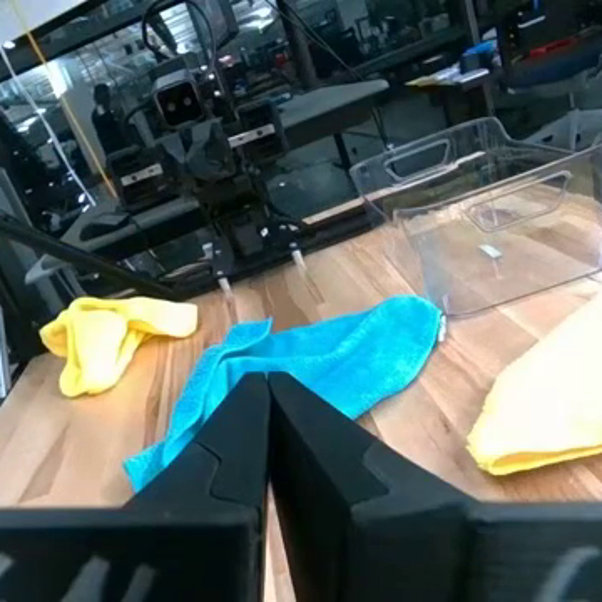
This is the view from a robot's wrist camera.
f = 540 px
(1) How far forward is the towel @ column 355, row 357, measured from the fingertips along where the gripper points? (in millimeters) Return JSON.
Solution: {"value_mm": 306}
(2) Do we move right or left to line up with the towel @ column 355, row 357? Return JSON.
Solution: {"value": "right"}
